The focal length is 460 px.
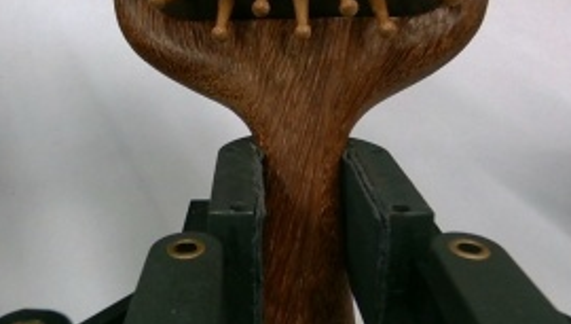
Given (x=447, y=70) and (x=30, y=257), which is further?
(x=447, y=70)

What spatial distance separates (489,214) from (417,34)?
165 millimetres

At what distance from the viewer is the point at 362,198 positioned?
78 millimetres

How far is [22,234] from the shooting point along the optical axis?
0.209 m

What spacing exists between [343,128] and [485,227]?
16.1 cm

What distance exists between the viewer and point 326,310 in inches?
3.26

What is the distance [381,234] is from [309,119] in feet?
0.085

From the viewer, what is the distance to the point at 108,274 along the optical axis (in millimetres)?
197

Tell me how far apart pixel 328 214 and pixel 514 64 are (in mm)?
283

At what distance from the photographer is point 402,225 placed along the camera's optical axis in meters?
0.070

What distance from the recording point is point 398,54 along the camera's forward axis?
87 millimetres

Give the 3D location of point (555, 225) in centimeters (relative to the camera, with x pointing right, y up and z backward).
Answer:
(12.6, -3.0, -22.3)

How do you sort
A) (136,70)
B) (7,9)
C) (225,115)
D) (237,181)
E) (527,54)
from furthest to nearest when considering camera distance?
1. (7,9)
2. (527,54)
3. (136,70)
4. (225,115)
5. (237,181)

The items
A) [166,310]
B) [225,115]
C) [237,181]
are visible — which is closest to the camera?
[166,310]

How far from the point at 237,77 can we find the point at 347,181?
2.8 cm

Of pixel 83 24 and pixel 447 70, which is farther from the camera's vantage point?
pixel 83 24

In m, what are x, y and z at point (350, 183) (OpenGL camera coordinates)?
(0.011, -0.004, -0.084)

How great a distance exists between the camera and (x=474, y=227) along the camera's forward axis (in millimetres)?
221

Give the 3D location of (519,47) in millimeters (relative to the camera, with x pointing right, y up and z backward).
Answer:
(165, 81, -331)

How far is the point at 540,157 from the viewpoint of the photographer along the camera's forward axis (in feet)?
0.834

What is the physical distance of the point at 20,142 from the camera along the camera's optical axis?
0.822ft

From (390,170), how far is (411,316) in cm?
2.5

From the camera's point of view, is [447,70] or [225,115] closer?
[225,115]
